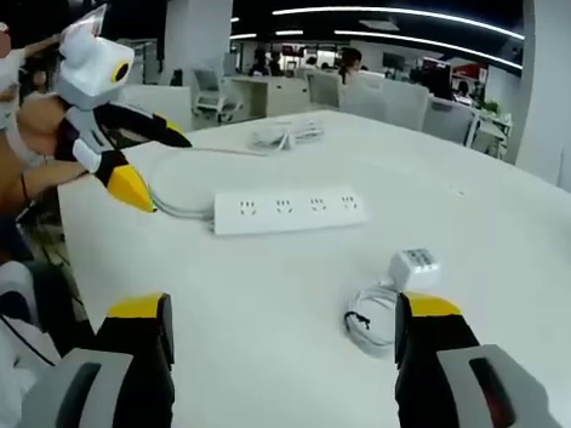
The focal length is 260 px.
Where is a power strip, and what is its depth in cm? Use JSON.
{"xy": [286, 209], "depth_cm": 32.3}
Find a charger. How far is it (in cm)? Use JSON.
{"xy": [417, 266], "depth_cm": 21.5}
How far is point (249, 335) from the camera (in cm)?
18.5
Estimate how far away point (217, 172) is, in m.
0.474
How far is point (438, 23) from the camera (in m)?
3.460
